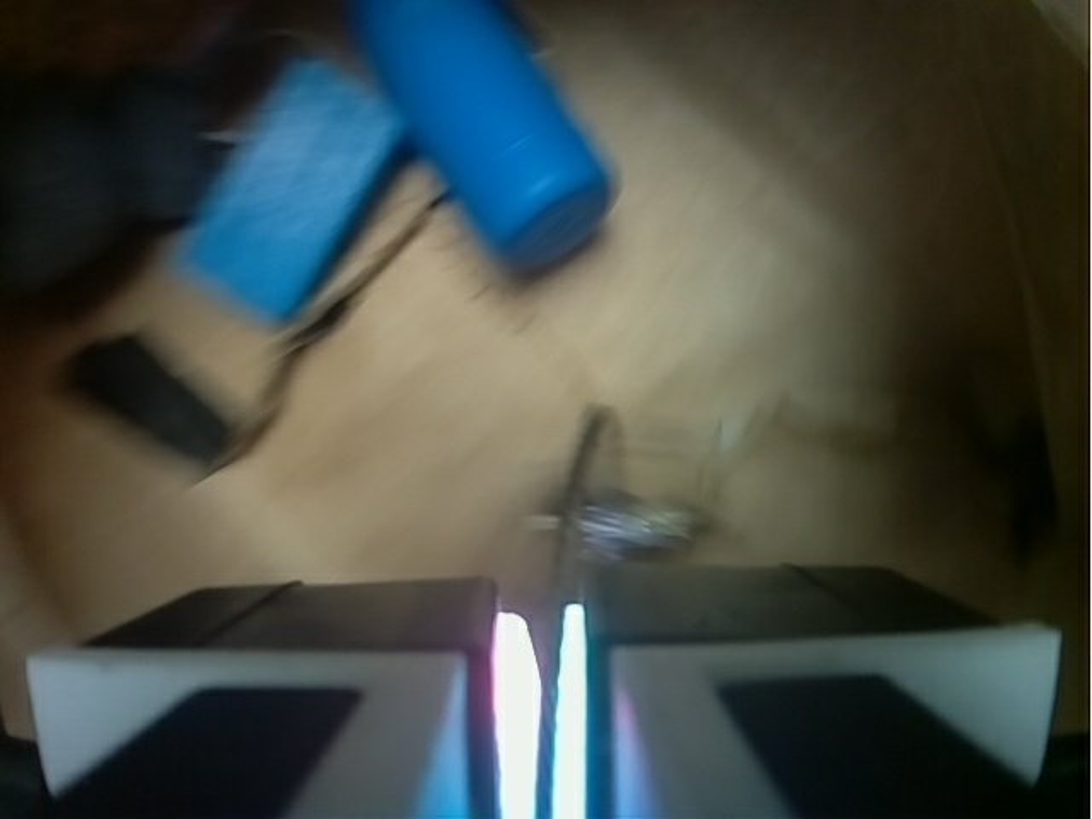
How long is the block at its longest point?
6.2 centimetres.
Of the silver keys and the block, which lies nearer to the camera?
The block.
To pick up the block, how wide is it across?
3.4 centimetres.
